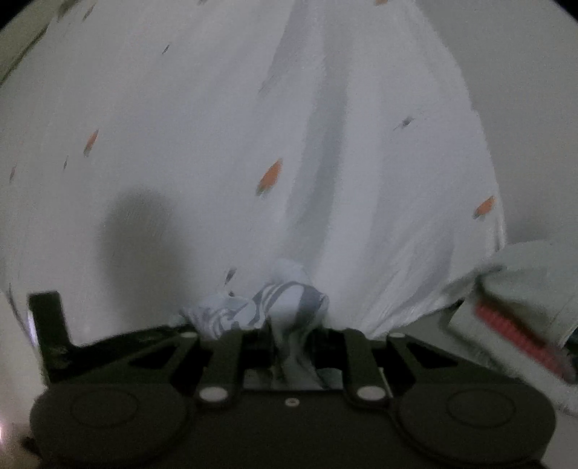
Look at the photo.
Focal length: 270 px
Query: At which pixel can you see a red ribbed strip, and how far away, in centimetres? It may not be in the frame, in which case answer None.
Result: (x=509, y=329), 33.4 cm
